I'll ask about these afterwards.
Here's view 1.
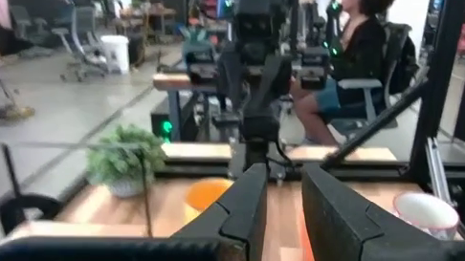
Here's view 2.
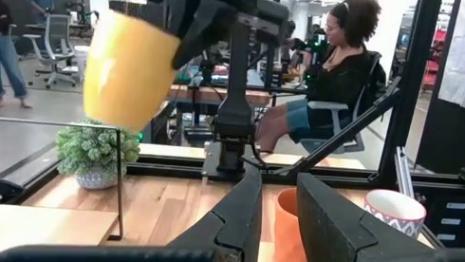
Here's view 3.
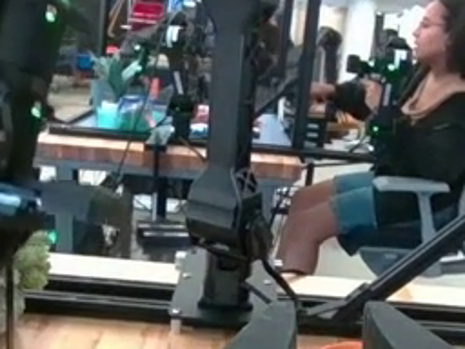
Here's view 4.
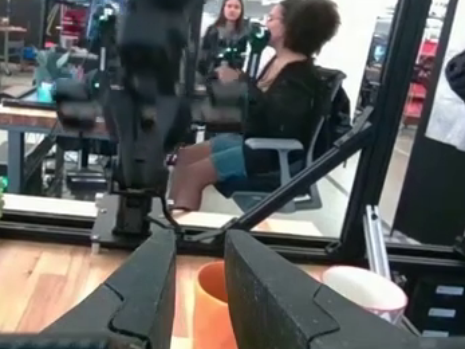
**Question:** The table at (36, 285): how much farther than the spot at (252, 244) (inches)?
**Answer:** 17

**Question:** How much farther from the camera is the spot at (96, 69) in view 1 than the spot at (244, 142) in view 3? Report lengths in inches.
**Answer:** 182

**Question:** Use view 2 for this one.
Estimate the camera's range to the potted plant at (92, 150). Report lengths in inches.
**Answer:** 22

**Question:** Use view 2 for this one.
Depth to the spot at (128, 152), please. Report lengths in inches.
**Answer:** 24

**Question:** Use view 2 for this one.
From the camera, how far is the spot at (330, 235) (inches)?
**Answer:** 3

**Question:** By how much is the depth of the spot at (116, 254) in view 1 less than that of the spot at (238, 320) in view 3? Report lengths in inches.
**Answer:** 25

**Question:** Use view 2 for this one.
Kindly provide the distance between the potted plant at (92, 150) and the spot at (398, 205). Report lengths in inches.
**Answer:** 20

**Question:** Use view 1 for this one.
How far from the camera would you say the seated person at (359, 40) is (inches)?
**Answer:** 66

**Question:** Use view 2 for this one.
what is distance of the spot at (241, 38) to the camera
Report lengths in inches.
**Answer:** 24

